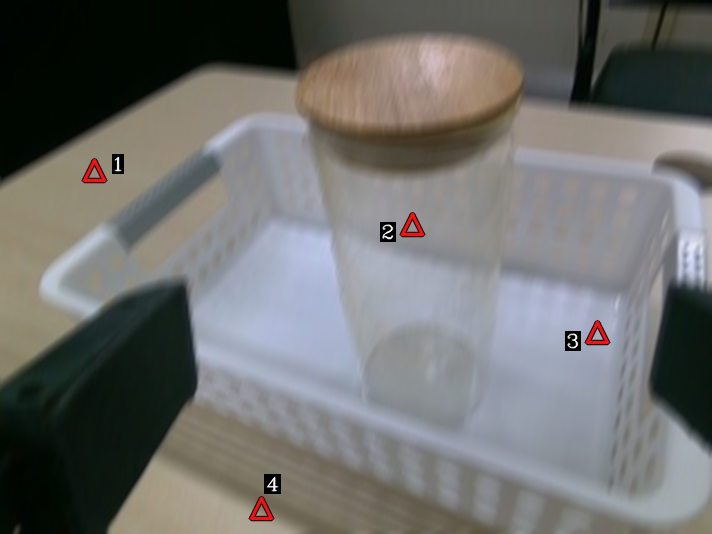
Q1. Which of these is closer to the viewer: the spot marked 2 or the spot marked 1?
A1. The spot marked 2.

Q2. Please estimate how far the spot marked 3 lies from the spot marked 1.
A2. About 443 millimetres.

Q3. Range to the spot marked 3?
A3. About 250 millimetres.

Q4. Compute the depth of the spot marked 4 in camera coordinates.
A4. About 211 millimetres.

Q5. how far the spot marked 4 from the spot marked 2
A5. About 147 millimetres.

